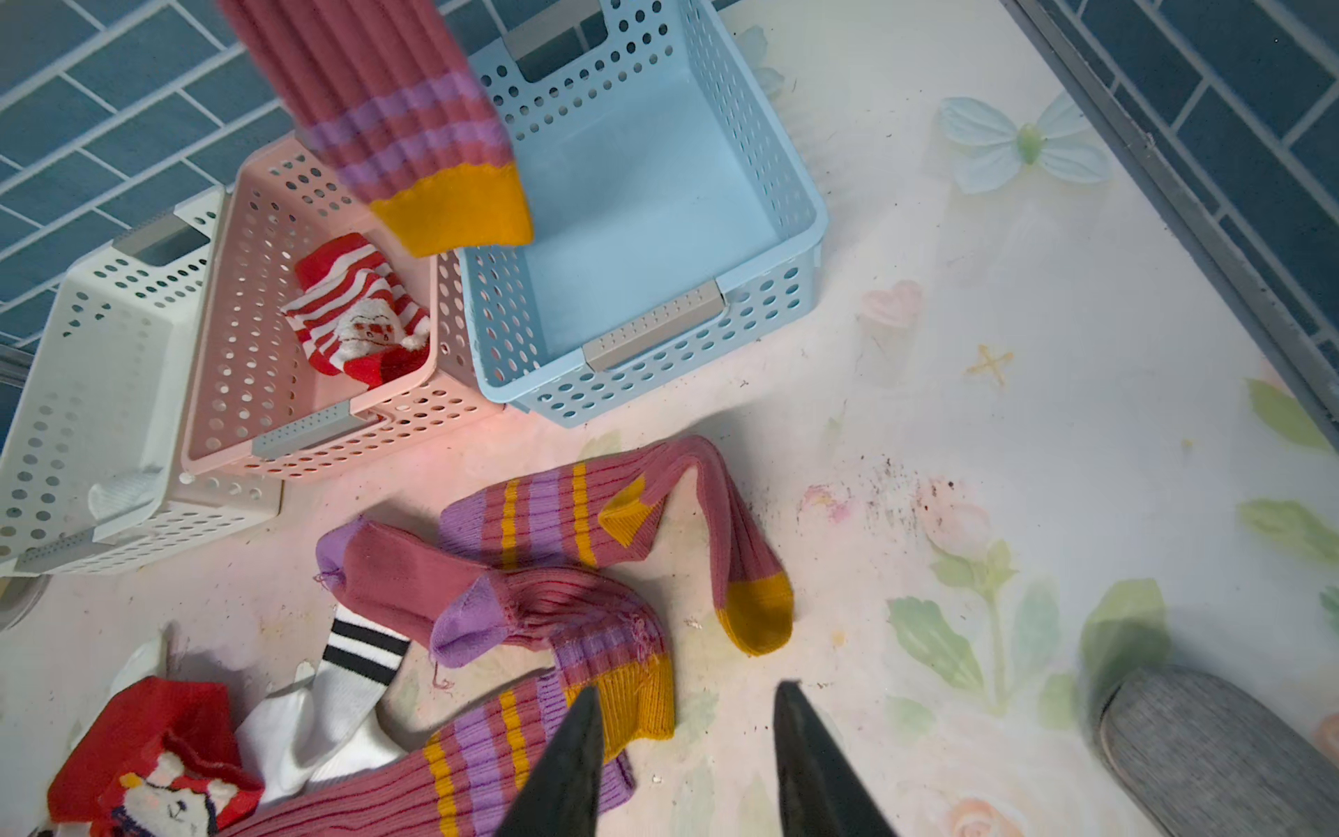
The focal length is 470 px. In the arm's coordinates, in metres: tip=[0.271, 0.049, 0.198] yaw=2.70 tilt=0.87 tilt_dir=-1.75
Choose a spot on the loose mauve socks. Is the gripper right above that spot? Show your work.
Loose mauve socks: at (551, 551)
Spot straight below the gripper: (769, 657)
Offset right in the image ≈ -0.144 m
Offset up in the image ≈ 0.056 m
Image right, in the arm's axes = (cos(yaw), sin(yaw)) = (cos(2.70), sin(2.70)) = (-0.904, 0.427)
Image up, in the arm's axes = (-sin(yaw), cos(yaw)) = (-0.427, -0.904)
Move = offset right × image right + offset up × image up = -0.144 × (-0.904, 0.427) + 0.056 × (-0.427, -0.904) = (0.106, -0.112) m
Goal = tip + move = (0.271, 0.049) + (0.106, -0.112) = (0.377, -0.063) m
Length of the move = √(0.106² + (-0.112)²) = 0.154 m
Lined up (within 0.02 m)? 0.154 ≥ 0.02, so no
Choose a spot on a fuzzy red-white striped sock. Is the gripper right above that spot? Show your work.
Fuzzy red-white striped sock: at (355, 312)
Spot straight below the gripper: (769, 657)
Offset right in the image ≈ -0.295 m
Offset up in the image ≈ 0.219 m
Image right, in the arm's axes = (cos(yaw), sin(yaw)) = (cos(2.70), sin(2.70)) = (-0.904, 0.427)
Image up, in the arm's axes = (-sin(yaw), cos(yaw)) = (-0.427, -0.904)
Move = offset right × image right + offset up × image up = -0.295 × (-0.904, 0.427) + 0.219 × (-0.427, -0.904) = (0.173, -0.324) m
Goal = tip + move = (0.271, 0.049) + (0.173, -0.324) = (0.444, -0.275) m
Length of the move = √(0.173² + (-0.324)²) = 0.367 m
Lined up (within 0.02 m)? 0.367 ≥ 0.02, so no
